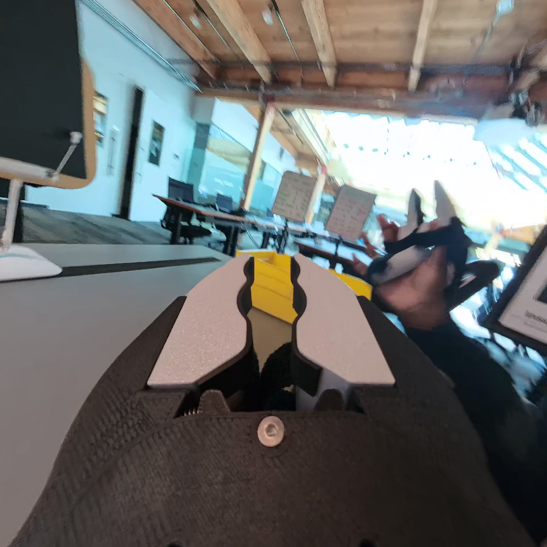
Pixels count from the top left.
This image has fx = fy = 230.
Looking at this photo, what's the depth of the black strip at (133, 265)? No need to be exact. 54 centimeters
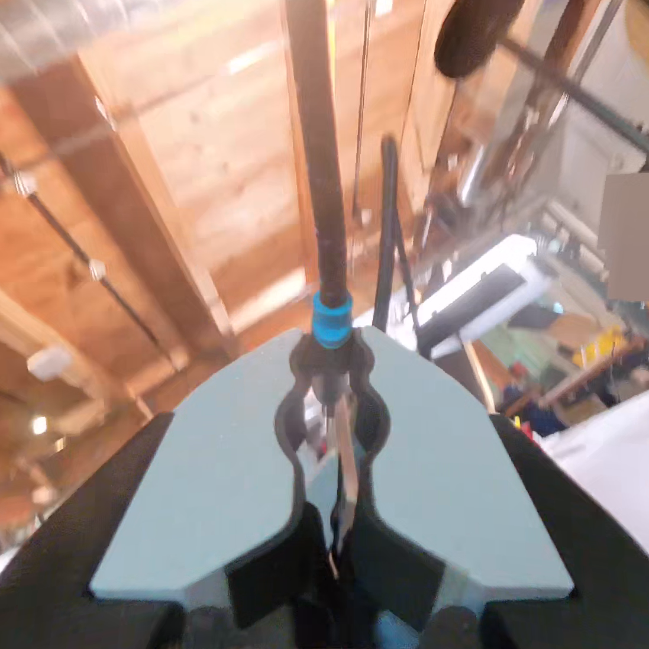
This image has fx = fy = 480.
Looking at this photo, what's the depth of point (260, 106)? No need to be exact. 348 centimeters
